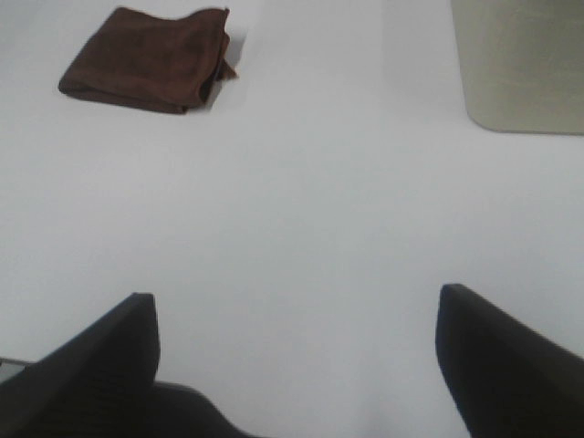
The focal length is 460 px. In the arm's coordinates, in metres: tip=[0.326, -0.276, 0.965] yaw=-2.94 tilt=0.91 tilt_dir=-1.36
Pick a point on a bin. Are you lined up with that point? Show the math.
Bin: pixel (520, 64)
Where the gripper would land if it went straight down: (287, 421)
Gap right in the image ≈ 0.188 m
Gap up in the image ≈ 0.254 m
Image right, in the arm's axes = (cos(yaw), sin(yaw)) = (cos(-2.94), sin(-2.94)) = (-0.980, -0.200)
Image up, in the arm's axes = (-sin(yaw), cos(yaw)) = (0.200, -0.980)
Move = gap right × image right + gap up × image up = 0.188 × (-0.980, -0.200) + 0.254 × (0.200, -0.980) = (-0.133, -0.287) m
New position = tip + move = (0.326, -0.276) + (-0.133, -0.287) = (0.193, -0.563) m
Distance to move = √((-0.133)² + (-0.287)²) = 0.316 m
Lined up (within 0.02 m)? 0.316 ≥ 0.02, so no
